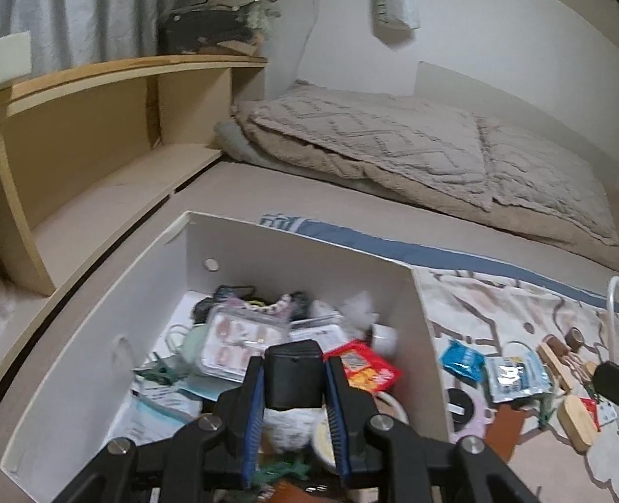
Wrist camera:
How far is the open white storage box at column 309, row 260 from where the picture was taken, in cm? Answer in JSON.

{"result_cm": 32.9}

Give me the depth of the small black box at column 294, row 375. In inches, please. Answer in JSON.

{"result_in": 4.1}

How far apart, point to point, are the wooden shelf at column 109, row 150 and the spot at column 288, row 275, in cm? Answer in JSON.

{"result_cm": 64.9}

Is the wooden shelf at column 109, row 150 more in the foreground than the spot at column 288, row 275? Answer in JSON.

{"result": false}

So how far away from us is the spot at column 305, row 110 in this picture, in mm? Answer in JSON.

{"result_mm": 762}

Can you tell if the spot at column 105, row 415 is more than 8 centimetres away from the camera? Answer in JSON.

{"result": true}

